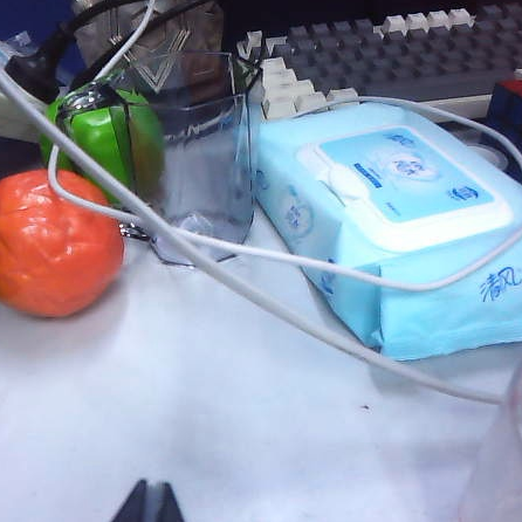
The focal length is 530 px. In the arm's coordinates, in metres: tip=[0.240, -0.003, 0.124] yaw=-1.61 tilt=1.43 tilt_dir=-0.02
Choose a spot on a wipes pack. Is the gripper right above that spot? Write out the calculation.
Wipes pack: pixel (406, 227)
Spot straight below the gripper: below the image
Offset right in the image ≈ 0.100 m
Offset up in the image ≈ 0.173 m
Image right, in the arm's axes = (cos(yaw), sin(yaw)) = (cos(-1.61), sin(-1.61)) = (-0.039, -0.999)
Image up, in the arm's axes = (-sin(yaw), cos(yaw)) = (0.999, -0.039)
Move = offset right × image right + offset up × image up = 0.100 × (-0.039, -0.999) + 0.173 × (0.999, -0.039) = (0.169, -0.107) m
New position = tip + move = (0.240, -0.003) + (0.169, -0.107) = (0.409, -0.110) m
Distance to move = √(0.169² + (-0.107)²) = 0.200 m
Lined up (within 0.02 m)? 0.200 ≥ 0.02, so no
